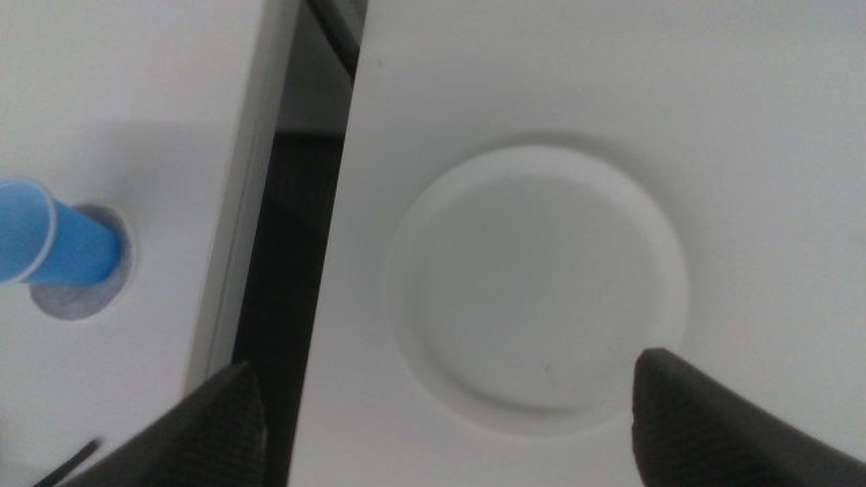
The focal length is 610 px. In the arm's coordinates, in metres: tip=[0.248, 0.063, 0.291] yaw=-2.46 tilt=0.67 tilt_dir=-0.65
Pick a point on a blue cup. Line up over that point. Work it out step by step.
Blue cup: pixel (56, 244)
Where the gripper would land: (535, 401)
Error right in the picture ≈ -0.284 m
Error up in the picture ≈ 0.109 m
Picture right, in the arm's axes = (cos(yaw), sin(yaw)) = (cos(-2.46), sin(-2.46)) = (-0.777, -0.630)
Picture up, in the arm's axes = (-sin(yaw), cos(yaw)) = (0.630, -0.777)
Move = error right × picture right + error up × picture up = -0.284 × (-0.777, -0.630) + 0.109 × (0.630, -0.777) = (0.289, 0.094) m
New position = tip + move = (0.248, 0.063) + (0.289, 0.094) = (0.537, 0.157) m
Distance to move = √(0.289² + 0.094²) = 0.304 m
Lined up to begin with (within 0.02 m)? 0.304 ≥ 0.02, so no
